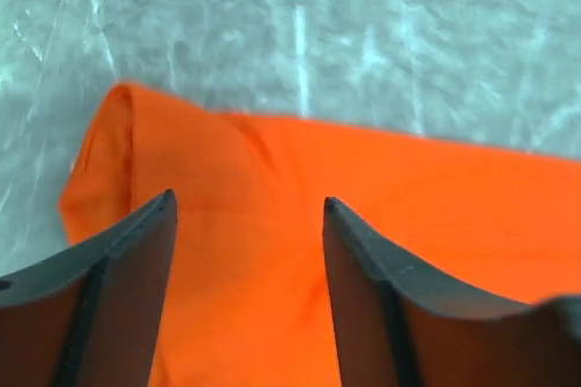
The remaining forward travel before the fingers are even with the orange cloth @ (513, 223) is 14.9 cm.
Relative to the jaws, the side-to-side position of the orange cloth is 24.5 cm right.
